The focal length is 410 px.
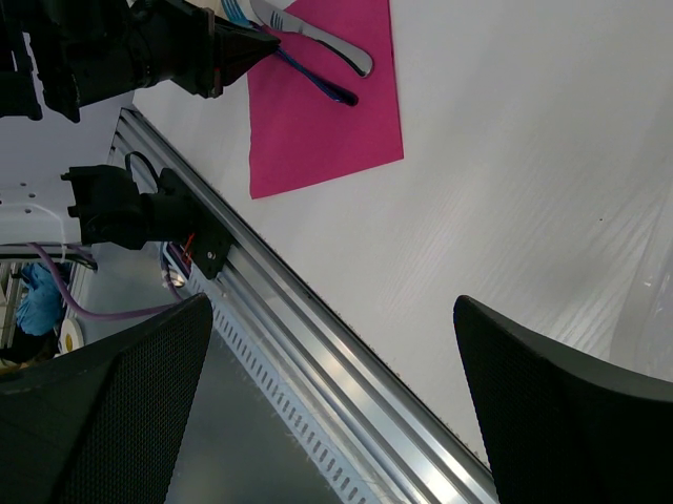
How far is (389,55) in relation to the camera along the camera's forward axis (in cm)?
35.8

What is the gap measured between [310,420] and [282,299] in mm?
129

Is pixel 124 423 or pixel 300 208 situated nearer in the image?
pixel 124 423

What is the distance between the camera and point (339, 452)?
39.9 cm

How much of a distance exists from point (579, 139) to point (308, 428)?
1.171 feet

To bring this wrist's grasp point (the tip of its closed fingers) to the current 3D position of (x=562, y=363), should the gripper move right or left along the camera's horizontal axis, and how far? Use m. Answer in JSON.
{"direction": "right", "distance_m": 0.049}

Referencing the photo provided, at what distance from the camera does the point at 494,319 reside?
11.5 centimetres

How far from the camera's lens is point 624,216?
0.821 ft

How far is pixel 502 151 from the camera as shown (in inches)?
11.74

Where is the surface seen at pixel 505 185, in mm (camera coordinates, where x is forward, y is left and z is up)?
(297, -121, 48)

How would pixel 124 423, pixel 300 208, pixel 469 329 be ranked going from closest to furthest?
1. pixel 124 423
2. pixel 469 329
3. pixel 300 208

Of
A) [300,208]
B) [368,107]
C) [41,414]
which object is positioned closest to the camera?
[41,414]

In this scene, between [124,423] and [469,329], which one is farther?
[469,329]

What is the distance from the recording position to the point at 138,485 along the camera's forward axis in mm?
95

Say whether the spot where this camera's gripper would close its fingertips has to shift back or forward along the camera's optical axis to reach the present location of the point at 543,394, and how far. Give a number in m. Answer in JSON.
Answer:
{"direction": "back", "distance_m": 0.065}

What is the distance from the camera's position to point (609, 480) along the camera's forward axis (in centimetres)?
6.6

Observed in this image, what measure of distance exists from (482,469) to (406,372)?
91 millimetres

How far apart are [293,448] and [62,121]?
0.65 meters

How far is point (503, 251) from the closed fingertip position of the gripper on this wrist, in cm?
19.4

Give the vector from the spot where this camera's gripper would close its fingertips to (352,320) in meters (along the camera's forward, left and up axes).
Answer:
(0.239, -0.017, -0.047)

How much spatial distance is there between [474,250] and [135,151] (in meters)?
0.58

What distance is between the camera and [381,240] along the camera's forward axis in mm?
368

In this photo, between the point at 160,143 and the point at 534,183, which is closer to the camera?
the point at 534,183

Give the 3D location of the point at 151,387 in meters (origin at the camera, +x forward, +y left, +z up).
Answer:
(0.101, 0.046, -0.034)

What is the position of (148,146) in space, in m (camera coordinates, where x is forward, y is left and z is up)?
(0.659, 0.305, 0.170)

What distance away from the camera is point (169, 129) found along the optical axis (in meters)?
0.62

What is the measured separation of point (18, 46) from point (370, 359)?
0.35 metres
